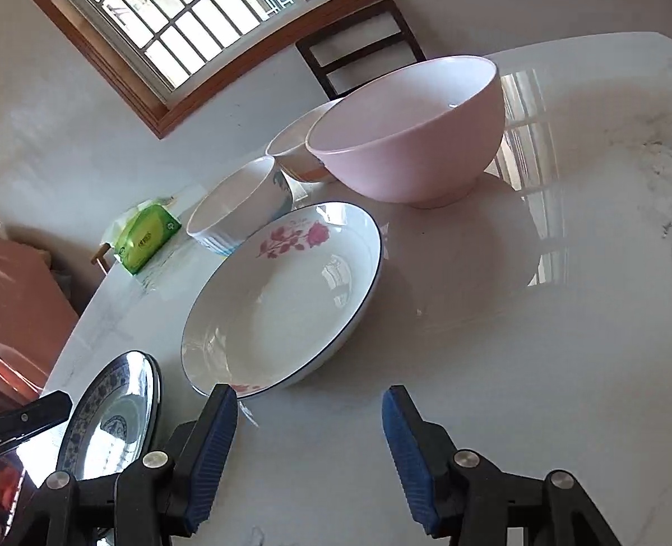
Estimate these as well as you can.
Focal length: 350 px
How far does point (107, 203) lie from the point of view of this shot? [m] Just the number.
1.484
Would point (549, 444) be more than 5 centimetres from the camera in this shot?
Yes.
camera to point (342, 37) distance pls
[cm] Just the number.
89.9
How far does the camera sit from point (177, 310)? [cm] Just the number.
35.7
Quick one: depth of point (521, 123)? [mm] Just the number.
266
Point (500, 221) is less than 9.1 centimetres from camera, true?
No.
